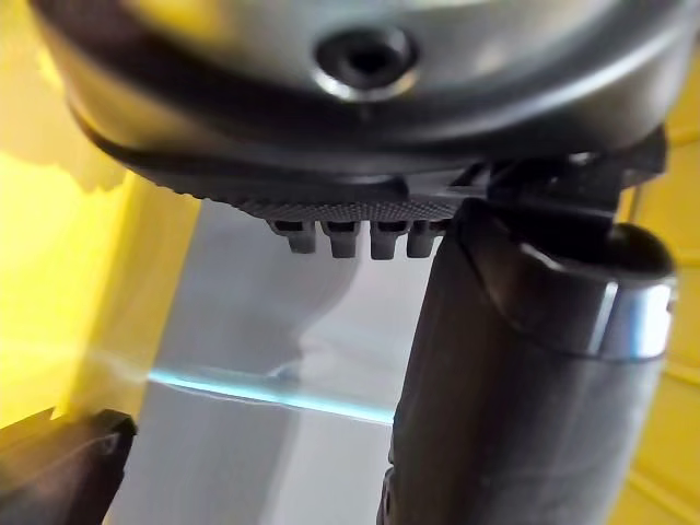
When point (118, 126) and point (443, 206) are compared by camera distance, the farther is point (443, 206).
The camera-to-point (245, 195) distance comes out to seven centimetres.
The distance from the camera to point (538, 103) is four centimetres.
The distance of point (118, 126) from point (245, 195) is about two centimetres.
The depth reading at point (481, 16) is four centimetres.
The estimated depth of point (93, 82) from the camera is five centimetres.
